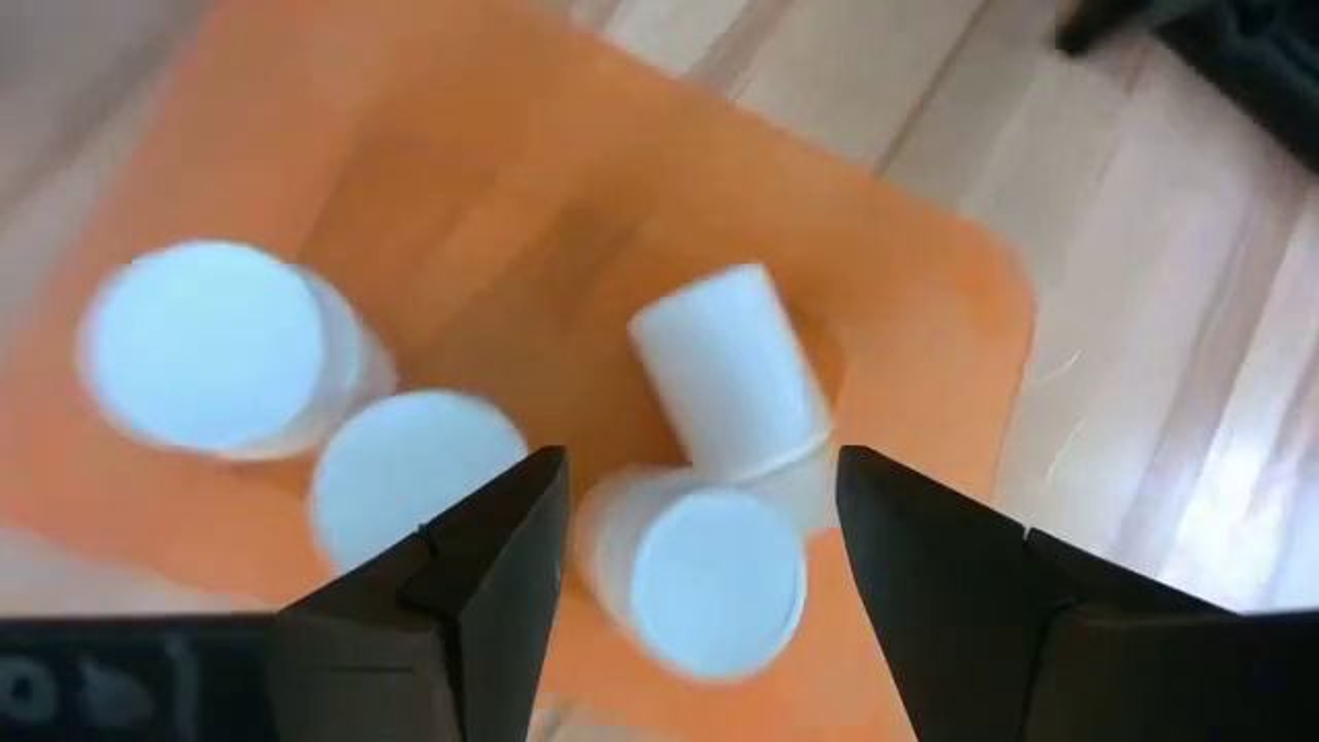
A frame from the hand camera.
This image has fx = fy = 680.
What would you say the width of the white cap at pixel (726,363) is? Use centimetres.
3.9
